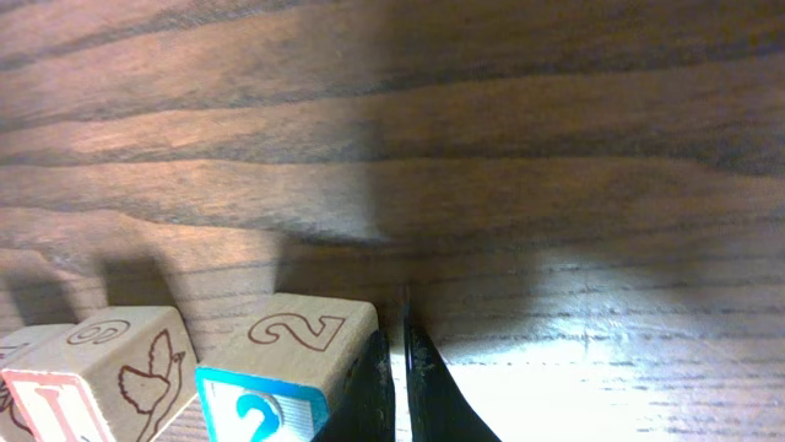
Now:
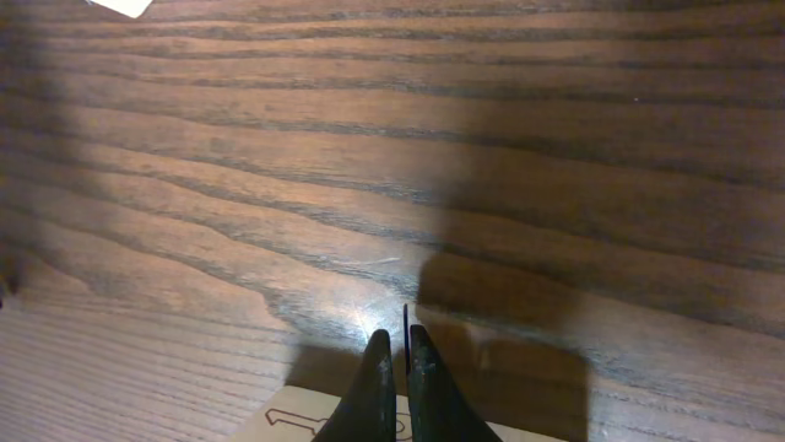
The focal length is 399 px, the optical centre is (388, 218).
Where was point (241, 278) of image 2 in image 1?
[16, 241]
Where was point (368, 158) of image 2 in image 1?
[51, 87]
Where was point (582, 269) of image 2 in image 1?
[254, 141]
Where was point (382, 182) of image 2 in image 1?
[71, 108]
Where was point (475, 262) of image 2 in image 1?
[173, 164]
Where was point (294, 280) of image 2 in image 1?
[55, 229]
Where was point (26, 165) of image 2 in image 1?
out of view
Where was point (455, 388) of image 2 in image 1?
on the gripper
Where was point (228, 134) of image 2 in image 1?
out of view
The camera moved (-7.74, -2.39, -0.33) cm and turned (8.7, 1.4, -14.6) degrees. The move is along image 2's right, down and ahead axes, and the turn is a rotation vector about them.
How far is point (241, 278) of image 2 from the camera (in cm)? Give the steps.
Match in image 1: (16, 241)
Lens distortion: small
With the camera's turn undone = (16, 241) rotated by (-8.7, -1.4, 14.6) degrees = (-5, 204)
Shift in x = -5 - 241 = -246 px
Pixels from centre = -5 - 388 = -393 px
Depth = (focal length * move right - pixels from centre * move ahead) / shift = (399 * (-7.74) - (-393) * (-0.33)) / (-246) = (-3088.26 - 129.69) / (-246) = -3217.95 / (-246) = 13.1 cm
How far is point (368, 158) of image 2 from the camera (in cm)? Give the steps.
Match in image 1: (51, 87)
Lens distortion: small
With the camera's turn undone = (51, 87) rotated by (-8.7, -1.4, 14.6) degrees = (88, 71)
Shift in x = 88 - 368 = -280 px
Pixels from centre = 88 - 388 = -300 px
Depth = (focal length * move right - pixels from centre * move ahead) / shift = (399 * (-7.74) - (-300) * (-0.33)) / (-280) = (-3088.26 - 99) / (-280) = -3187.26 / (-280) = 11.4 cm
